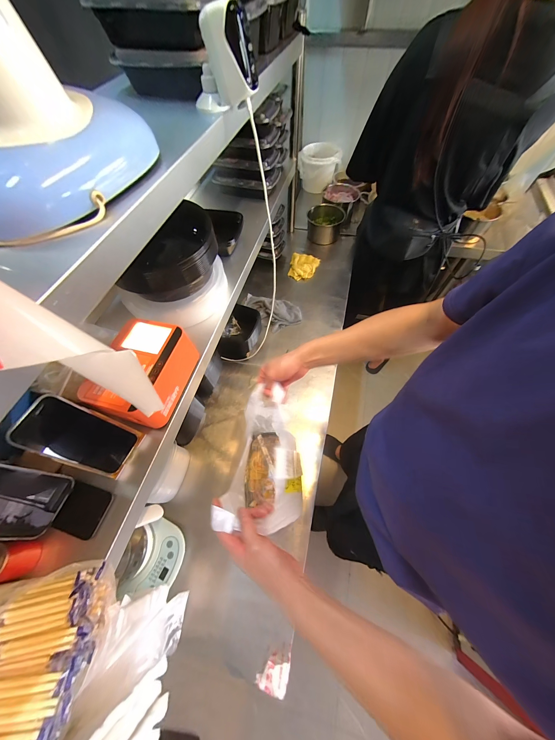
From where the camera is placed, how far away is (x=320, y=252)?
1.042 metres

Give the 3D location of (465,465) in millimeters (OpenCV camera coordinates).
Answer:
(195, 98, 250)

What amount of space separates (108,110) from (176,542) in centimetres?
76.2

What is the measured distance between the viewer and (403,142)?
0.688 meters

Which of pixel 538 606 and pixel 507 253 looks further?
pixel 507 253

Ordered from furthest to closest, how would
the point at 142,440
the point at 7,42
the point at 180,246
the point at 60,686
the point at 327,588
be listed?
1. the point at 327,588
2. the point at 180,246
3. the point at 142,440
4. the point at 60,686
5. the point at 7,42

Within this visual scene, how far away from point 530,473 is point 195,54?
653mm

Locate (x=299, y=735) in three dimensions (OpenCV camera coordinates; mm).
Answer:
(85, 1398, 923)

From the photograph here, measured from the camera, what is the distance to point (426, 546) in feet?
0.917

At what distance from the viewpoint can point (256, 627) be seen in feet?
1.690

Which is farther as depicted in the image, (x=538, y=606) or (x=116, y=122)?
(x=116, y=122)

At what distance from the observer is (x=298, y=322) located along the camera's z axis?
0.876m

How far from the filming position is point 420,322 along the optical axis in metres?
0.399

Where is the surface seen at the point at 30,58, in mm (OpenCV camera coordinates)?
(-216, -272, 211)

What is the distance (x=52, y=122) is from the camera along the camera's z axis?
23.7 cm

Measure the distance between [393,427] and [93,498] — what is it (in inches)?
19.08

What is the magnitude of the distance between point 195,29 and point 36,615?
743mm

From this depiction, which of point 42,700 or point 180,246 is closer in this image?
point 42,700

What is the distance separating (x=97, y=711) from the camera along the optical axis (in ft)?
1.064

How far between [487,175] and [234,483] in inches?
38.55

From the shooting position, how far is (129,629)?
0.373 meters

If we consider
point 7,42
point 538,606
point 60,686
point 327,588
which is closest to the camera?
point 538,606

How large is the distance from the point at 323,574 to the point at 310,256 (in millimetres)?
1453
